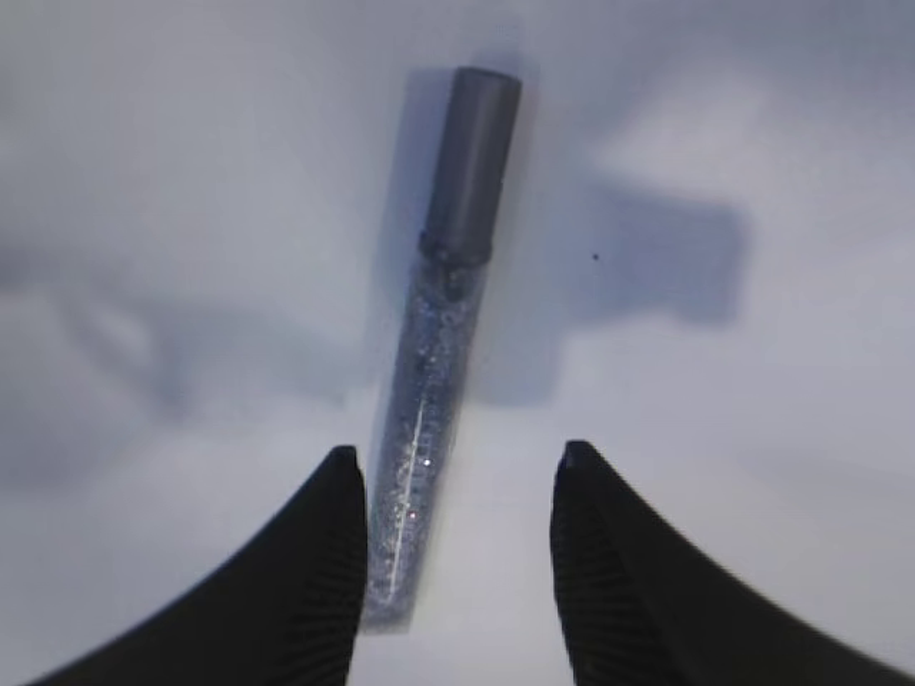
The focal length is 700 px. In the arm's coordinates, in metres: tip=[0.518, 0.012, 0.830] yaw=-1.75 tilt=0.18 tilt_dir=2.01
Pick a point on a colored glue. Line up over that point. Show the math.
Colored glue: at (436, 379)
Spot straight below the gripper: (472, 362)
Gap right in the image ≈ -0.007 m
Gap up in the image ≈ -0.004 m
Image right, in the arm's axes = (cos(yaw), sin(yaw)) = (cos(-1.75), sin(-1.75)) = (-0.178, -0.984)
Image up, in the arm's axes = (-sin(yaw), cos(yaw)) = (0.984, -0.178)
Move = gap right · image right + gap up · image up = -0.007 · (-0.178, -0.984) + (-0.004) · (0.984, -0.178) = (-0.003, 0.008) m
Goal = tip + move = (0.518, 0.012) + (-0.003, 0.008) = (0.515, 0.020) m
Distance to move = √((-0.003)² + 0.008²) = 0.009 m
Lined up to begin with (within 0.02 m)? 0.009 < 0.02, so yes
